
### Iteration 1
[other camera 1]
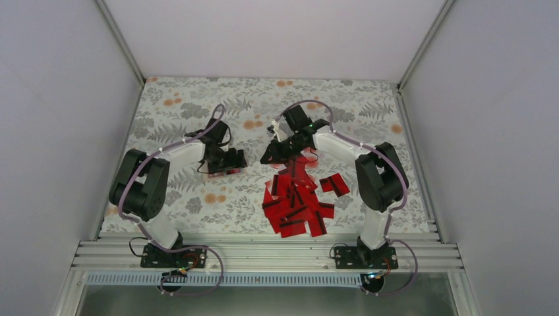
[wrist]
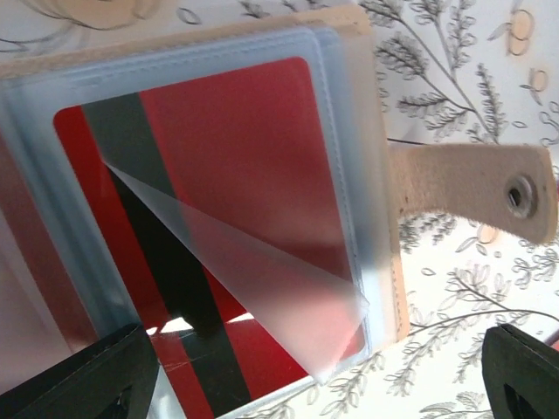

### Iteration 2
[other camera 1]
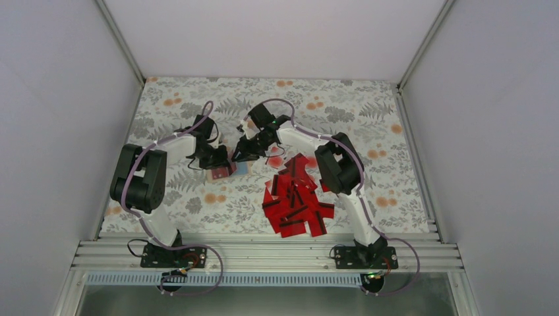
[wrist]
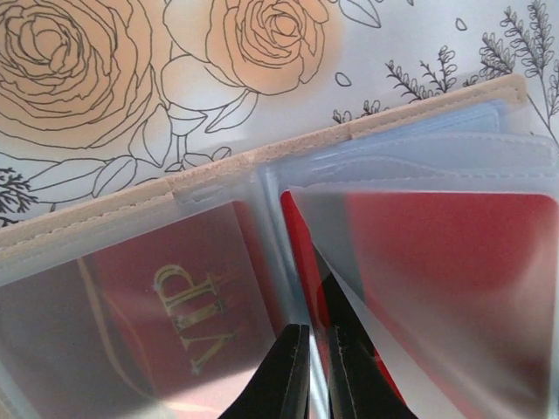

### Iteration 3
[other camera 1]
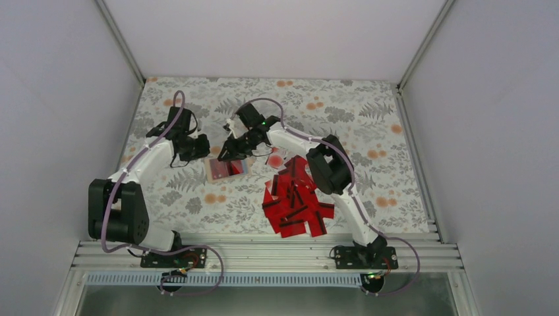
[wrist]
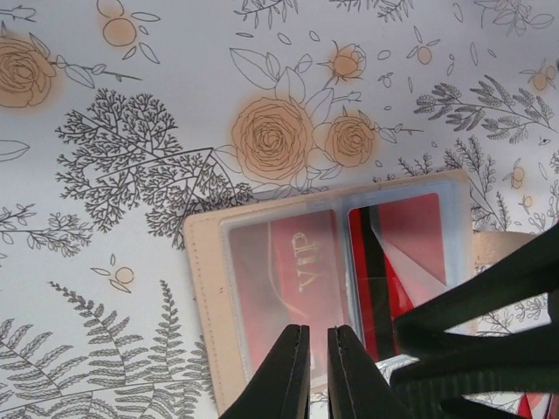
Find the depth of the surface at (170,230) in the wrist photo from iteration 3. Roughly 17.5 cm
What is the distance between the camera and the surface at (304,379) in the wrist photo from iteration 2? Roughly 7.7 cm
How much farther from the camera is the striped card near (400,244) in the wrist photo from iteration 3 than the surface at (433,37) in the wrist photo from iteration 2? 10.2 cm
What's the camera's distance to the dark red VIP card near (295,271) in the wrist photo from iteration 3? Roughly 18.8 cm
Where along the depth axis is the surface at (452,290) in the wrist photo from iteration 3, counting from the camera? Roughly 13.2 cm
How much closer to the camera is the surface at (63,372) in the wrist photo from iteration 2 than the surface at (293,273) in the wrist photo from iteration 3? 10.6 cm
